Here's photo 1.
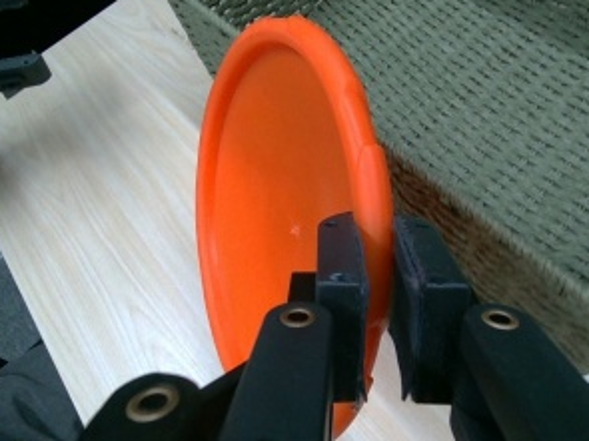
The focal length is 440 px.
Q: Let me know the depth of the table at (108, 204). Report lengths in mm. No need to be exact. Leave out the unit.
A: 410
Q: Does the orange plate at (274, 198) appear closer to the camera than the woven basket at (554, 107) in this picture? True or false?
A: true
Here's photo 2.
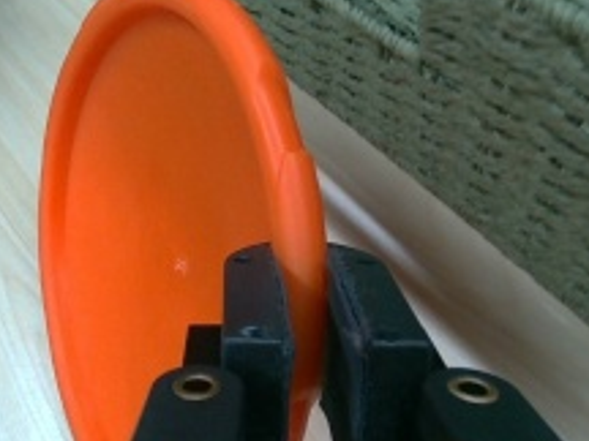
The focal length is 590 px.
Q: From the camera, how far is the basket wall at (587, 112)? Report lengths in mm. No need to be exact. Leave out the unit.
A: 173
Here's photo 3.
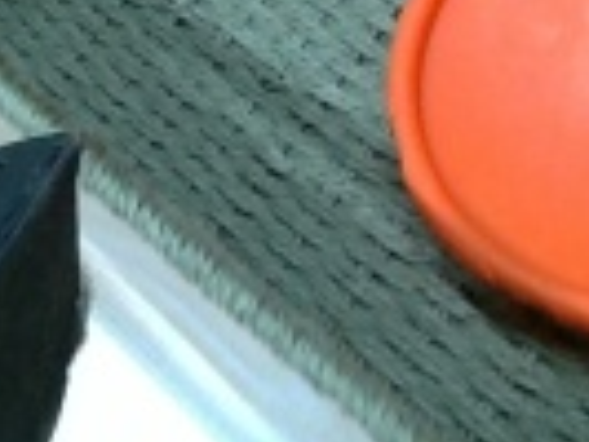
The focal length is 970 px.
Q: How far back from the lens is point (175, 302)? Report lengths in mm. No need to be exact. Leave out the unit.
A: 317
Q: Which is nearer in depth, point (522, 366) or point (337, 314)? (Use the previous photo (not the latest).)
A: point (337, 314)
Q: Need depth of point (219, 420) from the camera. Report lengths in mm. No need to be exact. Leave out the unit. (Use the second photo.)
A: 63
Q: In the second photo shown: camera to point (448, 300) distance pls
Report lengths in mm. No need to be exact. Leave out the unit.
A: 253
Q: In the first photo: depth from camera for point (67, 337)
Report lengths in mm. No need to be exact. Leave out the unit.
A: 359
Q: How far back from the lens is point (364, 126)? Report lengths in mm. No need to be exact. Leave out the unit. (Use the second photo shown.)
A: 288
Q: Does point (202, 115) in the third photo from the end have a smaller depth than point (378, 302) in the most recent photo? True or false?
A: false
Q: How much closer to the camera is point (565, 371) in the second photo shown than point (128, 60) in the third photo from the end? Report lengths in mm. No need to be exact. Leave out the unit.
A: 262
